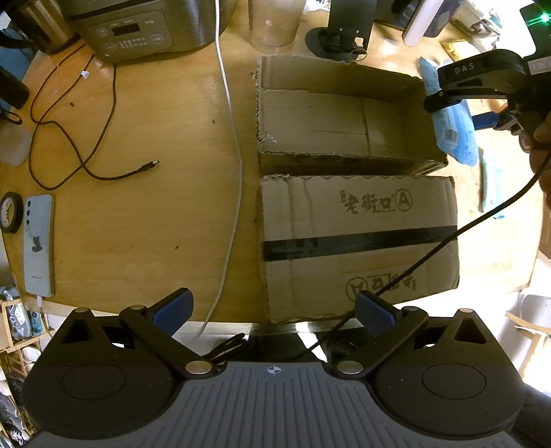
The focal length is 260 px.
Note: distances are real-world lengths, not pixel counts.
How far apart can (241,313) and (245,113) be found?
0.841 ft

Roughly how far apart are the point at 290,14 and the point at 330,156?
210 mm

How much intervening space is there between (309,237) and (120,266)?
243 millimetres

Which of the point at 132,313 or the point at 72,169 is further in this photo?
the point at 72,169

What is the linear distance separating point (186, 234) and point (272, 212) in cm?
13.1

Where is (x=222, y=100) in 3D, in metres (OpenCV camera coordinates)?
(-0.069, -0.179, 0.311)

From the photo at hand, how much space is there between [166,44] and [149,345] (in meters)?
0.349

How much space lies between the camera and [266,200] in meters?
0.222

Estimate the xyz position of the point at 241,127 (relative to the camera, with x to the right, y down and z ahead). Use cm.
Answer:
(-4.1, -13.5, 31.1)

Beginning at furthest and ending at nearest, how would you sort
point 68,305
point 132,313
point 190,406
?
point 68,305
point 132,313
point 190,406

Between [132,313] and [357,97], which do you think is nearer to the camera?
[132,313]

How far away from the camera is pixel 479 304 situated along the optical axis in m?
0.333

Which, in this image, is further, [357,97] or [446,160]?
[357,97]

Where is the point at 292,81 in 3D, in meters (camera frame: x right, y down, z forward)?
(0.024, -0.197, 0.295)

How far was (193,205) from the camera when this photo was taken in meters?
0.301

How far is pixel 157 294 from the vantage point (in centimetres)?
29.1

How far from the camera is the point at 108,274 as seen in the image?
286mm

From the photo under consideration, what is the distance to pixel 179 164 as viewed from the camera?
0.990 feet

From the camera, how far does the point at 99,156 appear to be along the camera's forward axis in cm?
29.2

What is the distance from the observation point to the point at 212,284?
0.297 metres

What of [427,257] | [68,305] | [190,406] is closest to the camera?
[190,406]

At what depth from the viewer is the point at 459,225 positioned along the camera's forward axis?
0.334 metres

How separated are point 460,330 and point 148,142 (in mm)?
365
